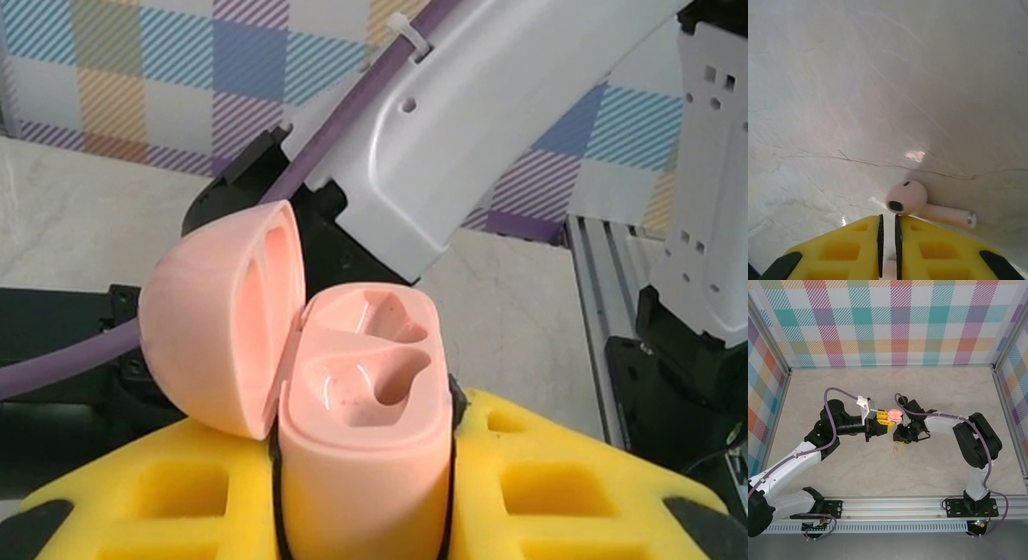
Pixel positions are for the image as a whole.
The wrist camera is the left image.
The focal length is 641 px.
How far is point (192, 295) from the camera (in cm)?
6.9
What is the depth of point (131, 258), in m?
0.595
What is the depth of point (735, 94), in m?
0.285
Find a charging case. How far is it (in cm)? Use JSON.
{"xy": [358, 448], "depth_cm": 6.4}
